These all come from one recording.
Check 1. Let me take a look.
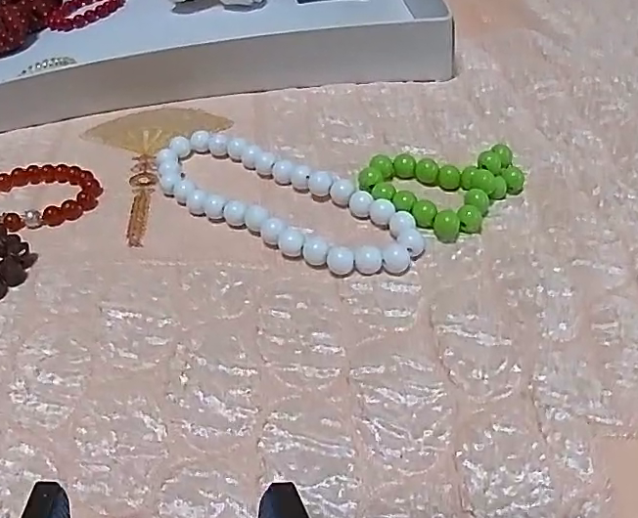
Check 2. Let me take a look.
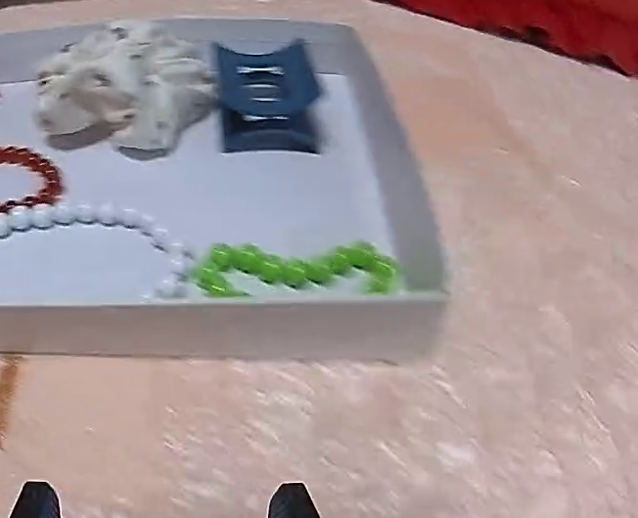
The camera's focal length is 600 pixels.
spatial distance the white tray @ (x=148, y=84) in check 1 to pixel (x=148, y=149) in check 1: 0.04 m
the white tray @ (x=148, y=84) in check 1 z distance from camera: 0.29 m
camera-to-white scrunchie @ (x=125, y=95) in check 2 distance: 0.26 m
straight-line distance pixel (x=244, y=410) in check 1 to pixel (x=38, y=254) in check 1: 0.11 m
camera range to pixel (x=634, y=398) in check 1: 0.16 m
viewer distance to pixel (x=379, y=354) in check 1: 0.18 m
